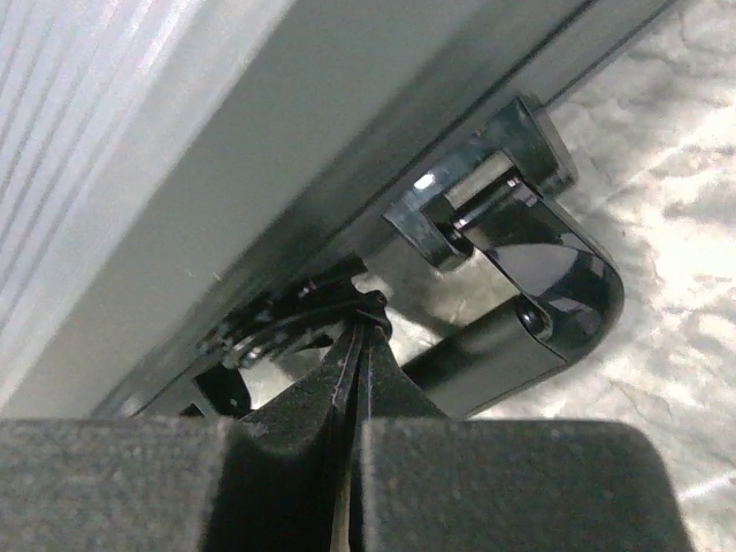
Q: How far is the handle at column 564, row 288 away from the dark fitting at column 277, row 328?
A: ~7.1 cm
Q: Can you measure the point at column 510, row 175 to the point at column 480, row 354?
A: ~5.4 cm
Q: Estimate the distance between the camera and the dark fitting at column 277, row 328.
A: ~12.8 cm
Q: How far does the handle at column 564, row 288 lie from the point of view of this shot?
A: ~11.5 cm
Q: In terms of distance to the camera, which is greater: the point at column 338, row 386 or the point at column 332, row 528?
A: the point at column 338, row 386
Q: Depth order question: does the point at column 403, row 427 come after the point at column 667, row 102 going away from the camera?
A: no
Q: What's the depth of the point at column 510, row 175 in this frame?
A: ~10.1 cm
